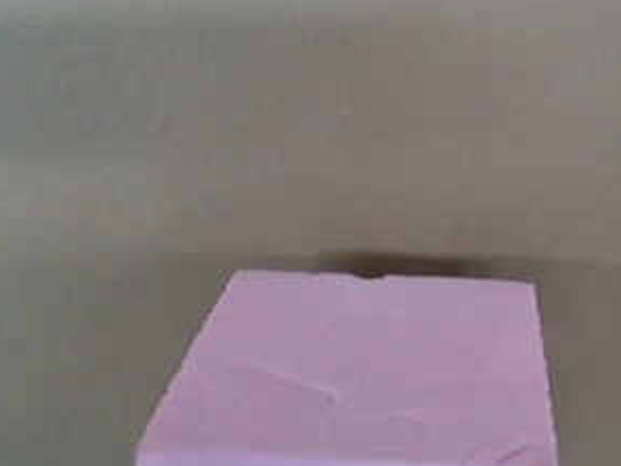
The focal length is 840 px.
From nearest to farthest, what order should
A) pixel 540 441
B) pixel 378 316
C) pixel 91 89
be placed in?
1. pixel 540 441
2. pixel 378 316
3. pixel 91 89

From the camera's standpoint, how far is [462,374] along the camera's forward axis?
146 mm

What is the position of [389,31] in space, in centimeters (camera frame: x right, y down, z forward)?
(1.6, -4.1, 17.0)

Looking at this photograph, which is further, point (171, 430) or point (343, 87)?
point (343, 87)

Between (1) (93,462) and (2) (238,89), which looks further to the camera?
(1) (93,462)

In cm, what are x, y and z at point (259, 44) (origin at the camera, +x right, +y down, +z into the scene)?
(-1.0, -4.0, 17.7)

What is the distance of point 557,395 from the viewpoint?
201 mm

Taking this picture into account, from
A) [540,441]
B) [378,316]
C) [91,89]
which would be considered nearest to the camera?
[540,441]

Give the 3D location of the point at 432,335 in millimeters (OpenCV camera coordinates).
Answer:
(23, 19, 158)

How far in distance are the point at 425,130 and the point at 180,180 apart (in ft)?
0.190

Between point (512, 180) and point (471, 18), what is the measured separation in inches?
1.43

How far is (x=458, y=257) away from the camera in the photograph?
18.9 cm

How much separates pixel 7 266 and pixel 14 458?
0.061 meters

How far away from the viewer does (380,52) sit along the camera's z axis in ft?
0.565

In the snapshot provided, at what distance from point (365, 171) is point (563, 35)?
0.168 feet

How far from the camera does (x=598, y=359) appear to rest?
7.64 inches

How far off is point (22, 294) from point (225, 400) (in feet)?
0.320

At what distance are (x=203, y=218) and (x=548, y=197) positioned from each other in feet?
0.259

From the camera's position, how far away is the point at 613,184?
0.175 m

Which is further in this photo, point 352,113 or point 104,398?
point 104,398

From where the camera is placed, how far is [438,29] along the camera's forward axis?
0.168m

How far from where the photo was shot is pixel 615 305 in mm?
187

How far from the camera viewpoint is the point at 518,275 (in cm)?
18.8
